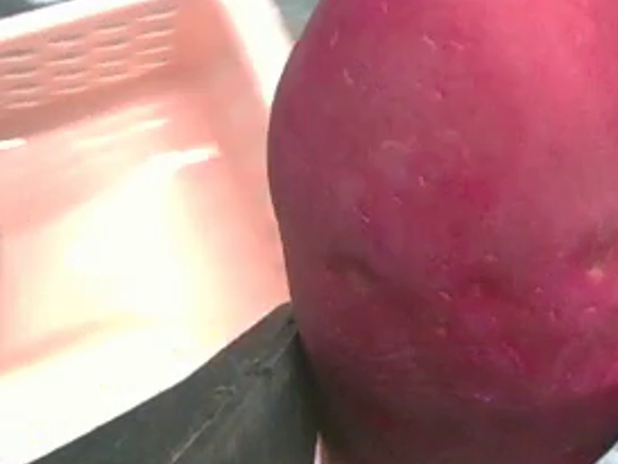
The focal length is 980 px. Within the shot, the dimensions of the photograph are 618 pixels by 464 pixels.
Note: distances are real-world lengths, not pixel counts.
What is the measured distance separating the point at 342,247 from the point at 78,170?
10.90 inches

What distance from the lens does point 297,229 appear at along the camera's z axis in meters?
0.12

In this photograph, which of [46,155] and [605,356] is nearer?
[605,356]

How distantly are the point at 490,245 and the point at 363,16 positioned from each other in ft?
0.09

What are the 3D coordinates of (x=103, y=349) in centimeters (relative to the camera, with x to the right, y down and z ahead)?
(-6.4, 3.8, 33.5)

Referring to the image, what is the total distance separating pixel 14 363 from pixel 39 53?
0.10m

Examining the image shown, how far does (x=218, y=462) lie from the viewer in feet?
0.32

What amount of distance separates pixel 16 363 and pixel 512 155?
0.27m

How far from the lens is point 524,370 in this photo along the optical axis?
11.0cm

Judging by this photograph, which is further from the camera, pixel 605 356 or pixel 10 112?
pixel 10 112

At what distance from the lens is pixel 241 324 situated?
37.9 cm

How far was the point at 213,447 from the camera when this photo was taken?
9.6cm

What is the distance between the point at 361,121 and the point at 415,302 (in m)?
0.02

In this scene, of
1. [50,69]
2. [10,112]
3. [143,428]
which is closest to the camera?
[143,428]

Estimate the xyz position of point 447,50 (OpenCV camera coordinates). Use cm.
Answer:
(1.4, -1.9, 10.0)

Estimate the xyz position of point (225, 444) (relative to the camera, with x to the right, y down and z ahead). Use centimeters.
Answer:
(-0.8, 2.1, 9.9)

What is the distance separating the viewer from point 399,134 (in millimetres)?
103

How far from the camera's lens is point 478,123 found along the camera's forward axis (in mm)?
100

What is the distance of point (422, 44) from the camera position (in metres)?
0.10

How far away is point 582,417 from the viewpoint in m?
0.12

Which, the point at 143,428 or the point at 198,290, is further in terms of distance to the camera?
the point at 198,290

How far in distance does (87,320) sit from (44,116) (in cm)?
7.4

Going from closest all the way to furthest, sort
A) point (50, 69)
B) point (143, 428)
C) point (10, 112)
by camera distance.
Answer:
point (143, 428), point (50, 69), point (10, 112)
